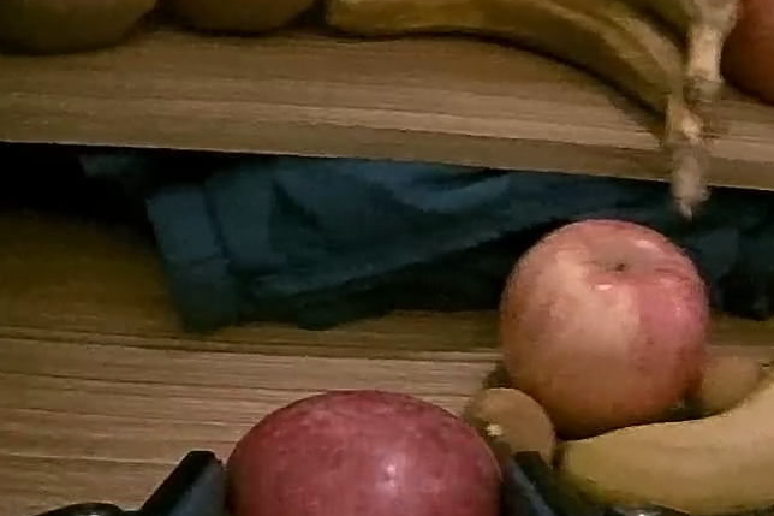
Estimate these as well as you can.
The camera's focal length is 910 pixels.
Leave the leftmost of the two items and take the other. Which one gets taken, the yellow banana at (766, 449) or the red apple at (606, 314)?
the yellow banana
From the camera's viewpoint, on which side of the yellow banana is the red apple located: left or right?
left
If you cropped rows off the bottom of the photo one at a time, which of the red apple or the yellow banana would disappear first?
the yellow banana
